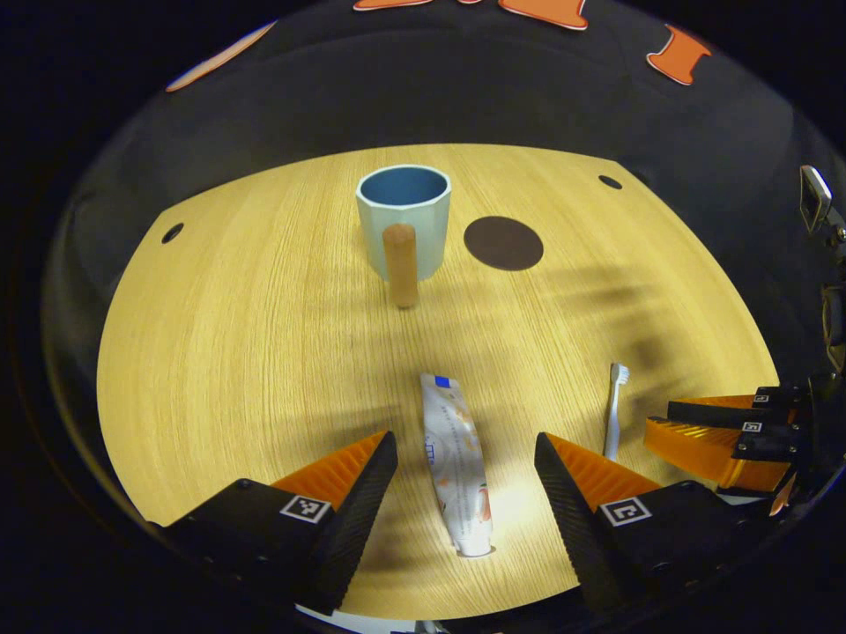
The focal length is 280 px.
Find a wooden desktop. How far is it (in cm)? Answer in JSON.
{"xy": [251, 352], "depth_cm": 20.2}
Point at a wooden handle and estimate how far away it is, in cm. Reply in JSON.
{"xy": [401, 264], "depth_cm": 18.0}
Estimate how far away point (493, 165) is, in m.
0.40
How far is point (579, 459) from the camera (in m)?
0.11
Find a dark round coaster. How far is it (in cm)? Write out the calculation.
Pixel: (503, 243)
Endpoints: (464, 231), (542, 255)
Size in pixels = sqrt((542 - 464)^2 + (255 - 231)^2) = 82 px
Real size ≈ 9.1 cm
Depth = focal length * real size / size in pixels = 280 * 9.1 / 82 = 31.1 cm
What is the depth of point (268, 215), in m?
0.30
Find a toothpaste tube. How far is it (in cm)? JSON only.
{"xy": [454, 462], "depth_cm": 16.8}
